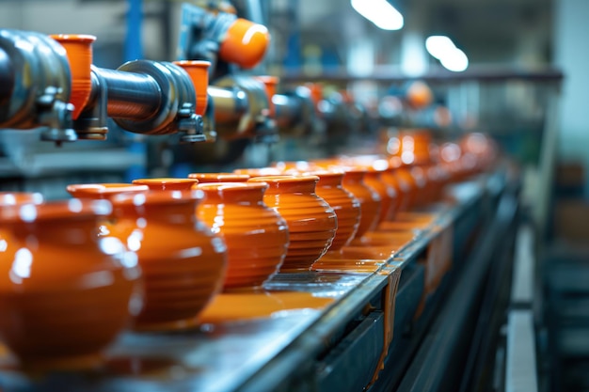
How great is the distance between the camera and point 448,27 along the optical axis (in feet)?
73.0

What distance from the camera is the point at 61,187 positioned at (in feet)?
28.2

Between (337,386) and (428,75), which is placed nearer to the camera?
(337,386)

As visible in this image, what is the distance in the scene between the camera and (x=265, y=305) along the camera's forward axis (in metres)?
1.63

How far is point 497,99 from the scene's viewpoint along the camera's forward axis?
2406 cm

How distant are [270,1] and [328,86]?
5.39ft

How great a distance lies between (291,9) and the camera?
748 centimetres

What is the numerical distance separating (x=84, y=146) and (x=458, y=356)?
5.97 m

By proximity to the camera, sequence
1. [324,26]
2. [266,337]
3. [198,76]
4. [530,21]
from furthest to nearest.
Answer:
[530,21]
[324,26]
[198,76]
[266,337]

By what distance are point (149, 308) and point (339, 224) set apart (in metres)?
1.07

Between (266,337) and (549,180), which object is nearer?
(266,337)

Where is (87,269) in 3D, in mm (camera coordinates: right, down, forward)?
(-246, 87, 1159)

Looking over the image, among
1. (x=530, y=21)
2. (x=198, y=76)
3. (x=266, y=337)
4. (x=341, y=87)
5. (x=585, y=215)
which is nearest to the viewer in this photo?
(x=266, y=337)

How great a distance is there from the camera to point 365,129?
6922 millimetres

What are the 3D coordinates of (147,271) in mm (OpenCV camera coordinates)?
(-205, 105, 1354)

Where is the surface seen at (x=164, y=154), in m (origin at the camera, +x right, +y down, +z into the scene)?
(-0.58, -0.18, 4.33)

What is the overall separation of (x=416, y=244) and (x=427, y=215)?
1.25 metres

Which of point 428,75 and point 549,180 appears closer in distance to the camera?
point 428,75

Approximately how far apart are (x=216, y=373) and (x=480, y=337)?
3.35 m

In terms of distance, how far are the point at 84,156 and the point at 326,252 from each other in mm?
6284

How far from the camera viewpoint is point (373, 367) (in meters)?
2.03

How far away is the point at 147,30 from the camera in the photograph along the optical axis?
7234 millimetres

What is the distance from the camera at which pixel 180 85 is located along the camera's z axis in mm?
2295
